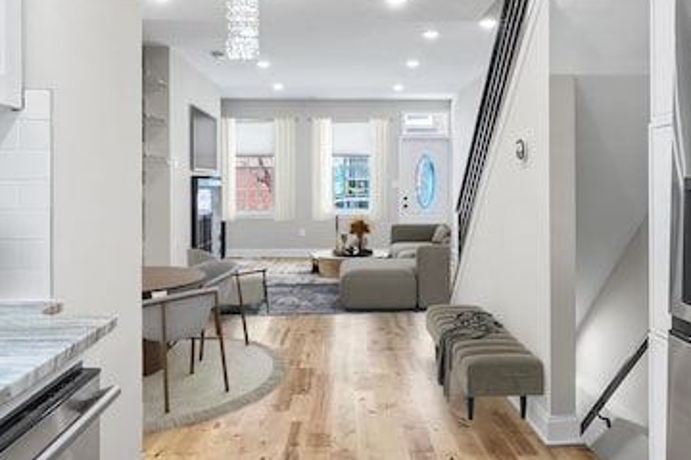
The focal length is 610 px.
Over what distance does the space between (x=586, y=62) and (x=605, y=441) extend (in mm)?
2018

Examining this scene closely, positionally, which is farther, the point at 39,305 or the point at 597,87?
the point at 597,87

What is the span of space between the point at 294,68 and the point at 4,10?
629cm

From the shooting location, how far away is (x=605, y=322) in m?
3.94

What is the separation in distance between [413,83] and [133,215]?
7223 mm

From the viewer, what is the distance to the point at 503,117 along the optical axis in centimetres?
394

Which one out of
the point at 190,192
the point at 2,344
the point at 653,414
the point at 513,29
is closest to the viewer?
the point at 2,344

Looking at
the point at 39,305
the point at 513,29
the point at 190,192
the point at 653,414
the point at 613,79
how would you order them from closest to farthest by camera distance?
the point at 39,305, the point at 653,414, the point at 613,79, the point at 513,29, the point at 190,192

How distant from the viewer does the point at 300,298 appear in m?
6.89

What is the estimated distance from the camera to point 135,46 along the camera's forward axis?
230 cm

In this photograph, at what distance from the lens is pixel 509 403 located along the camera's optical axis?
3.77m

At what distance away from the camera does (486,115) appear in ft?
14.8

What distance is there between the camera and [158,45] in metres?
6.60

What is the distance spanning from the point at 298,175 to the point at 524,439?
7.94 m

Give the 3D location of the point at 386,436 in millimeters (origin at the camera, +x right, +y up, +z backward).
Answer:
(221, -1070, -3264)

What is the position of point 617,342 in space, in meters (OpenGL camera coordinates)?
(1.71, -0.70, -3.82)

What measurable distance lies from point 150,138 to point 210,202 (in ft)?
6.65

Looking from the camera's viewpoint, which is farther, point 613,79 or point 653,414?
point 613,79

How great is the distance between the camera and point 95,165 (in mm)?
1986

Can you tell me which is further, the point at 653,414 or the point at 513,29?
the point at 513,29

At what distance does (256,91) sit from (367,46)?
3757mm

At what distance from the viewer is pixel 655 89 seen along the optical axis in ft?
6.83

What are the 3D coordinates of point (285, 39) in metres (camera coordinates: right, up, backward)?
(-0.61, 1.96, -6.09)
